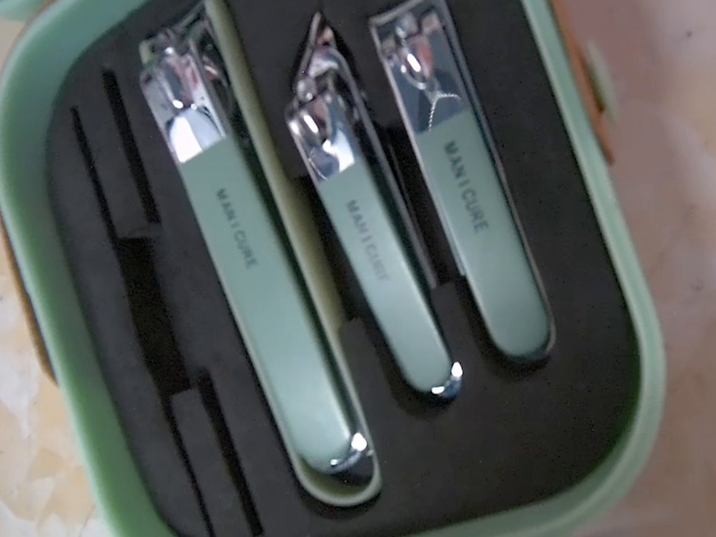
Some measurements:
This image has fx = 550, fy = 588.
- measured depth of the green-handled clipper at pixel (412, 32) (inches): 3
